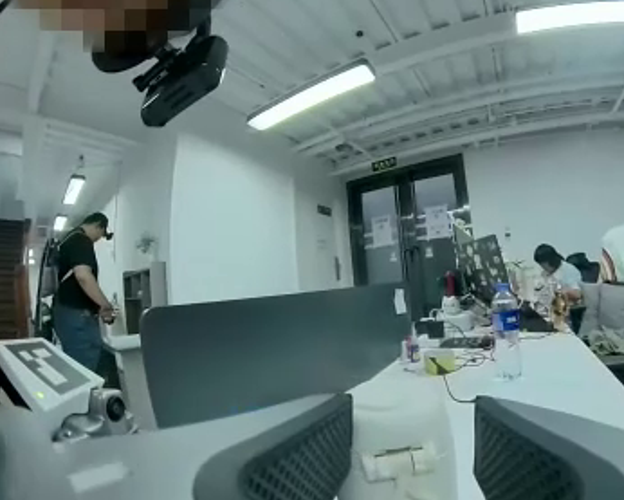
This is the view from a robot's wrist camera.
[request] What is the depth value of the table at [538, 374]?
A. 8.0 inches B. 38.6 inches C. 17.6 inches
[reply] C
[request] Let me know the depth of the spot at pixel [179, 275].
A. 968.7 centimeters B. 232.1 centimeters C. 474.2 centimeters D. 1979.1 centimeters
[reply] B
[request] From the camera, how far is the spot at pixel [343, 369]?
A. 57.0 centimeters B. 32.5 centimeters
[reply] A
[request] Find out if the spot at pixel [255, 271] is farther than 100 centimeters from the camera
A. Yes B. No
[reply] A
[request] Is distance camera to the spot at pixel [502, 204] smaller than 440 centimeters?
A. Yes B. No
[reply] A
